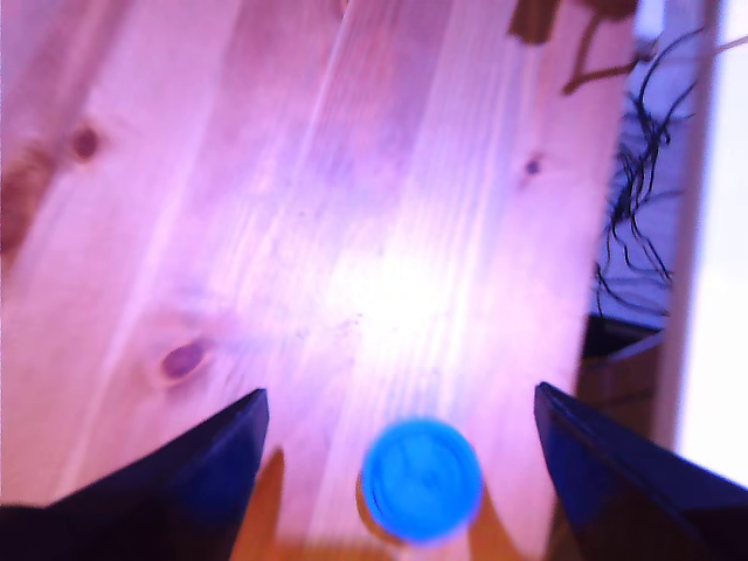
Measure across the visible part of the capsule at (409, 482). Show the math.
Real span ~ 3.6 cm
Endpoints: (364, 496), (478, 462)
Span in the image = sqrt((478 - 364)**2 + (496 - 462)**2) = 119 px
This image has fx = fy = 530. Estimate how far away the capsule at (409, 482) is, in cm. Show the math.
Depth = focal length * real span / span in the image = 530 * 3.6 / 119 = 16.0 cm
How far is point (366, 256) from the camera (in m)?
0.22
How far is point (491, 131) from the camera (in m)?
0.23
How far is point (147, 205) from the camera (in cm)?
21.7
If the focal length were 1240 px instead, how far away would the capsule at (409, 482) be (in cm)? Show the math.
Depth = focal length * real span / span in the image = 1240 * 3.6 / 119 = 37.5 cm
